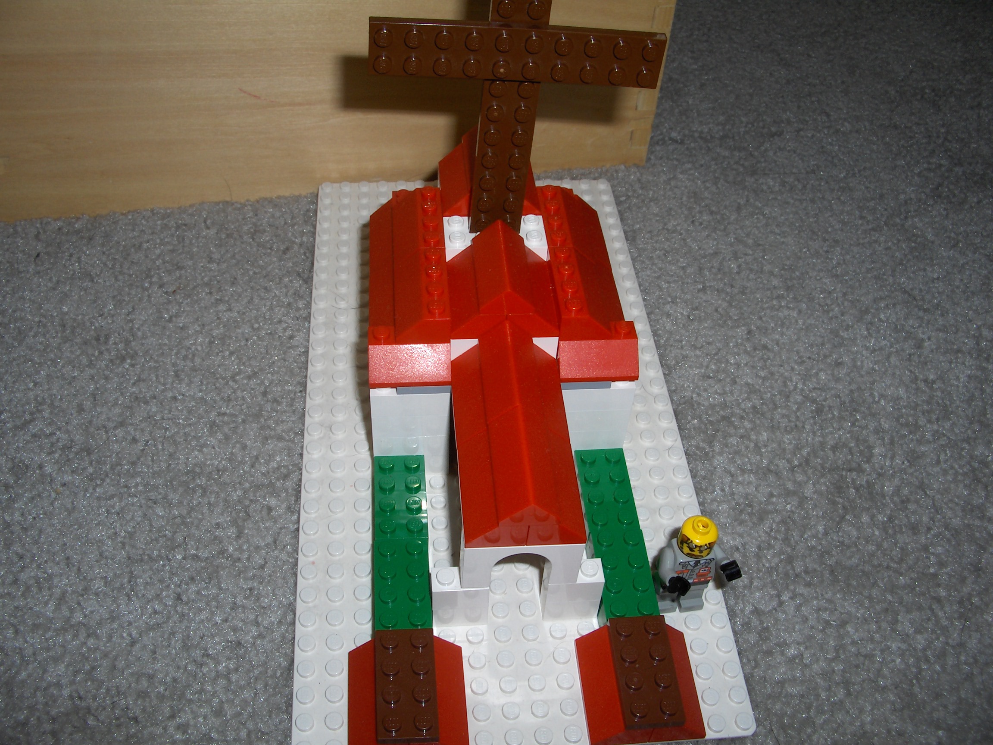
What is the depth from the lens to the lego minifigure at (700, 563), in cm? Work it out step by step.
Edge pixels: (660, 612), (729, 558)
Real size parallel to the image plane ≈ 2.4 cm
Apparent size = √((729 - 660)² + (612 - 558)²) = 88 px
Focal length ≈ 1000 px
Depth = focal length × real size / apparent size = 1000 × 2.4 / 88 = 27.3 cm
